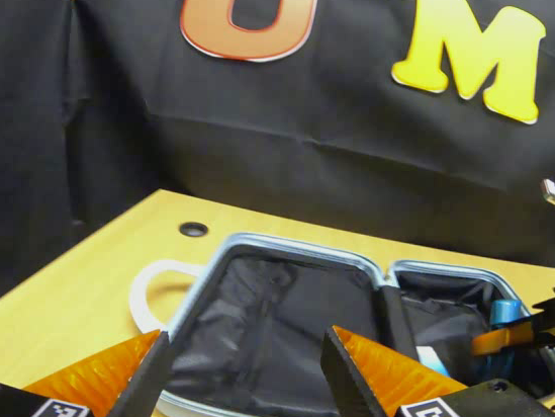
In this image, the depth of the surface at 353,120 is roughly 55.2 cm.
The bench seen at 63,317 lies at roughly 27.2 cm from the camera.
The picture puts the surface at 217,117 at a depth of 57.6 cm.
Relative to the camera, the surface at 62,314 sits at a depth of 27.4 cm.
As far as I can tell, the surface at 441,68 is 48.4 cm from the camera.
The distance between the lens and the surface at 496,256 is 63.1 cm.
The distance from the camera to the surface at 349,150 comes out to 57.3 cm.
